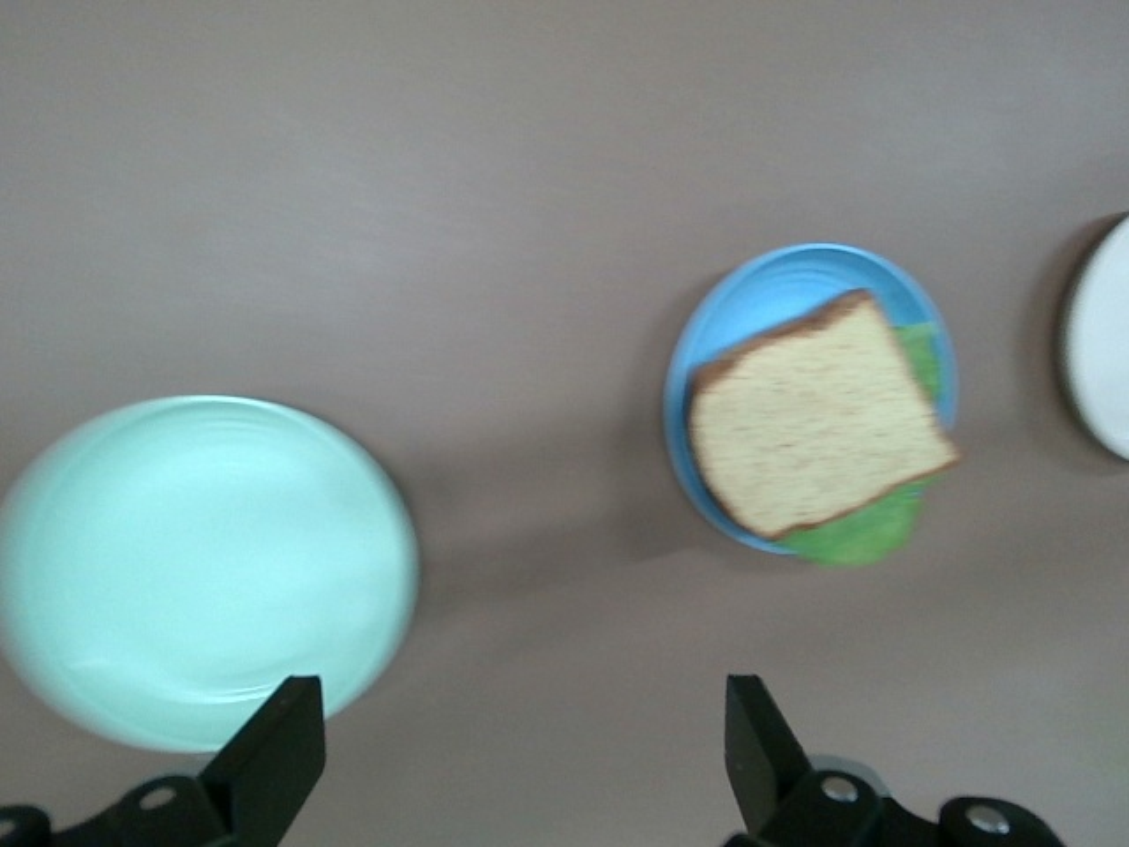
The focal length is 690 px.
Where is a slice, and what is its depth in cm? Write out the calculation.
Position in the image: (814, 419)
Endpoints: (700, 474), (912, 372)
Apparent span = √((912 - 700)² + (474 - 372)²) = 235 px
Actual span ≈ 15.0 cm
Distance = focal length · actual span / apparent span = 690 · 15.0 / 235 = 44.0 cm
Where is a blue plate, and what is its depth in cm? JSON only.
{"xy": [785, 283], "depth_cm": 43.4}
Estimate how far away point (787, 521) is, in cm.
41.7
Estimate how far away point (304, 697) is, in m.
0.139
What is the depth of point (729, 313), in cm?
42.7
